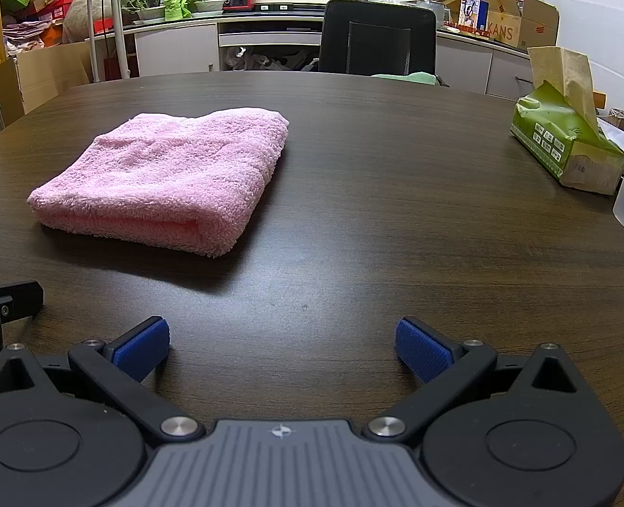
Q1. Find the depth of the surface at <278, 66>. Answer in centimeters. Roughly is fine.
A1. 153 centimeters

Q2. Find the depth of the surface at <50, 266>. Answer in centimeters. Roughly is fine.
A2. 18 centimeters

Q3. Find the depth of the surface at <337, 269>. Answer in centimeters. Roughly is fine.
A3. 19 centimeters

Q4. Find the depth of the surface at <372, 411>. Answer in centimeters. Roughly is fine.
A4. 13 centimeters

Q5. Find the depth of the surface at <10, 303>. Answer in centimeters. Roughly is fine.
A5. 11 centimeters

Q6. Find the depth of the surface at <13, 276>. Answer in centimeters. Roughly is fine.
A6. 17 centimeters

